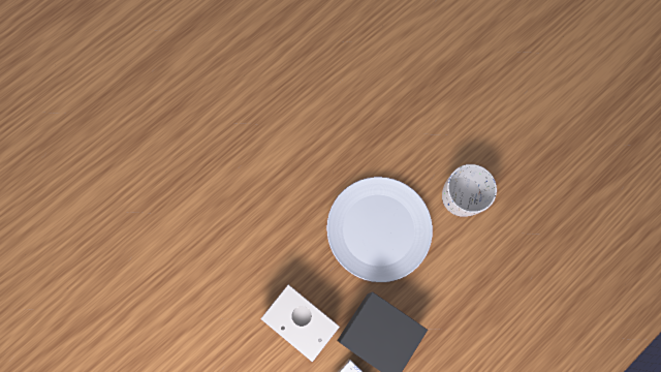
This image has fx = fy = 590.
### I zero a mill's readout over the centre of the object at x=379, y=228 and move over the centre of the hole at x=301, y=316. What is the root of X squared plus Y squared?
0.158 metres

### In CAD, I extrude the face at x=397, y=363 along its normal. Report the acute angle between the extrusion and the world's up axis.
0°

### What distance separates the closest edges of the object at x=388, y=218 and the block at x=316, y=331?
0.066 metres

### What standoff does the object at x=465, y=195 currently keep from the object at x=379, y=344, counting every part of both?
0.157 metres

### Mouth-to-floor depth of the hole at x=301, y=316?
0.017 metres

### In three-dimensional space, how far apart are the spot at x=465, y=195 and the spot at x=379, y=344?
0.251 metres

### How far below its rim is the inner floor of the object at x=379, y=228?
0.012 metres

